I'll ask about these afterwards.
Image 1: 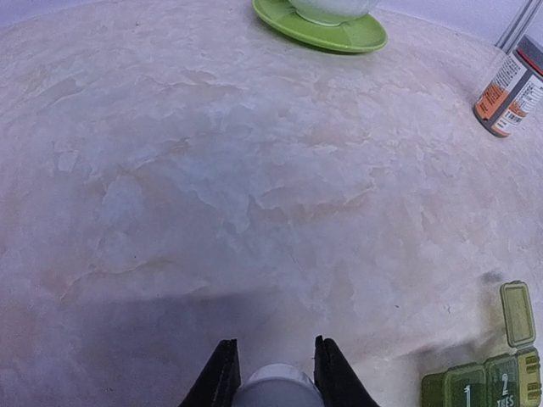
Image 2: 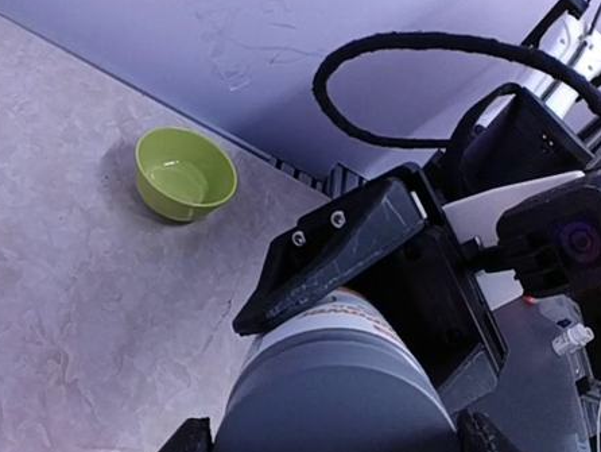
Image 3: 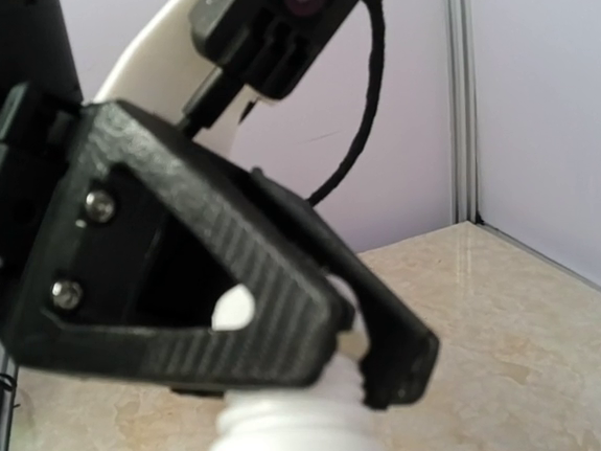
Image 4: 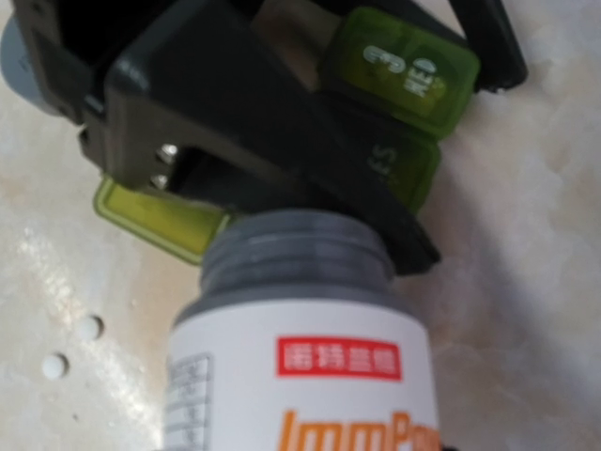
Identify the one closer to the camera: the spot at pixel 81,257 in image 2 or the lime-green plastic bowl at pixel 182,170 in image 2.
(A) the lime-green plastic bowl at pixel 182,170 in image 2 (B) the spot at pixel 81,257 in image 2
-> (B)
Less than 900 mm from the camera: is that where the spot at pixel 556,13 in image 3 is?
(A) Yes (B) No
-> (A)
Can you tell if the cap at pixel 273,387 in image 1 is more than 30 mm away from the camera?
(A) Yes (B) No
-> (A)
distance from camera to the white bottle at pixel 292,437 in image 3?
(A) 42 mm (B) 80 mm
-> (B)
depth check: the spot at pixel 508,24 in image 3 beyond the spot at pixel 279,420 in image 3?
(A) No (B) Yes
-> (B)
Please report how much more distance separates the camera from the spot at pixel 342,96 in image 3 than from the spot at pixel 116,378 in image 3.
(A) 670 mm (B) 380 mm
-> (A)
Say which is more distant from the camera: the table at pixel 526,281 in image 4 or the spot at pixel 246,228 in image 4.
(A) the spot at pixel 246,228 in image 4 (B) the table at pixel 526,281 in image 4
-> (B)
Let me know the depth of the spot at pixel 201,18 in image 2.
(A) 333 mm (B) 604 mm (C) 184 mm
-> (B)
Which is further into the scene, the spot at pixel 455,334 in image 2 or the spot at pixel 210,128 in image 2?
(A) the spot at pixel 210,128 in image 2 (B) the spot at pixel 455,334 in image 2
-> (A)
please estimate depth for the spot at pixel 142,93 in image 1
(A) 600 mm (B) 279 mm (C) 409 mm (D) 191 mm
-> (D)
